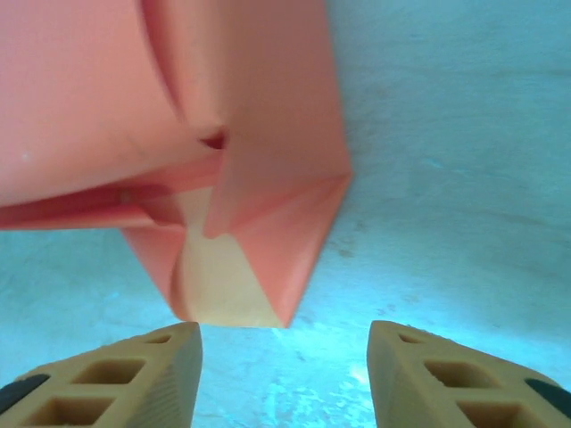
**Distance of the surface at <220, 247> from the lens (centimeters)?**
I'd say 16.7 cm.

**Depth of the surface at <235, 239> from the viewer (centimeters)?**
Roughly 16.2 cm.

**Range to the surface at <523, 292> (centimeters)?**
The surface at <523, 292> sits about 11.2 cm away.

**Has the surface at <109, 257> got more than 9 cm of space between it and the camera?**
Yep

